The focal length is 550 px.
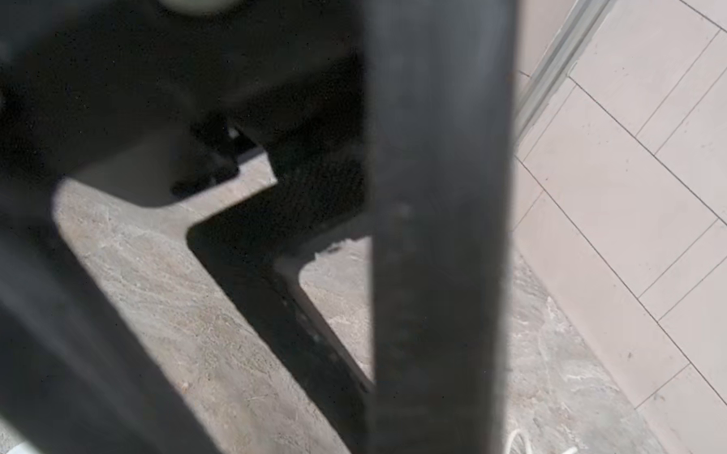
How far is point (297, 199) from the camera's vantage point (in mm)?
110

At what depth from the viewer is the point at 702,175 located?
0.644 m

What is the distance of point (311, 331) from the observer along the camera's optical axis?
0.347ft

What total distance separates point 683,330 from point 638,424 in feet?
0.392

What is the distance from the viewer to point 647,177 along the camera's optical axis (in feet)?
2.286

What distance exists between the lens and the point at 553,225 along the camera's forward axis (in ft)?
2.604

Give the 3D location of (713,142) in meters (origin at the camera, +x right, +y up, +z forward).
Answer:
(0.397, 0.083, 0.642)

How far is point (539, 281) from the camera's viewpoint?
29.48 inches

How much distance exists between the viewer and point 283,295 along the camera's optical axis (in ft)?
0.352

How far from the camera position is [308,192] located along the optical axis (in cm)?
11.0

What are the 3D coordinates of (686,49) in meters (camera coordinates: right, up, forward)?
(0.380, 0.187, 0.688)

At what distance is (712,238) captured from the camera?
2.040ft

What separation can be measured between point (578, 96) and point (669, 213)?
0.700 ft

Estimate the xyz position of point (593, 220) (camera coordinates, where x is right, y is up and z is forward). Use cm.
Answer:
(31.0, 0.1, 74.5)

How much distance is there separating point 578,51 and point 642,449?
50.9 centimetres
